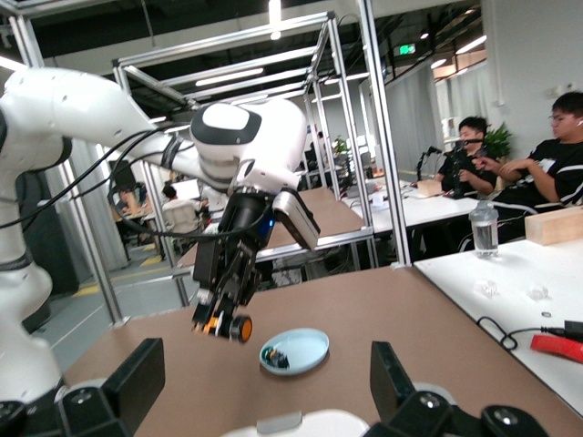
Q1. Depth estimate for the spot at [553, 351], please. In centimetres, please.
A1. 73.5 centimetres

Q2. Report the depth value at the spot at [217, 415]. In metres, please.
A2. 0.754 metres

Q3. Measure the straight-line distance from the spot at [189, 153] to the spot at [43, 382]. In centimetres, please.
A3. 56.7 centimetres

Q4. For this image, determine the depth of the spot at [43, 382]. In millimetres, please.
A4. 713 millimetres

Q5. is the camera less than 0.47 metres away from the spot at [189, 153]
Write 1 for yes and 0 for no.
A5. 0

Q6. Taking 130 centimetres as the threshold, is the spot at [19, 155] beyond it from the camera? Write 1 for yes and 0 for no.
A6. 0

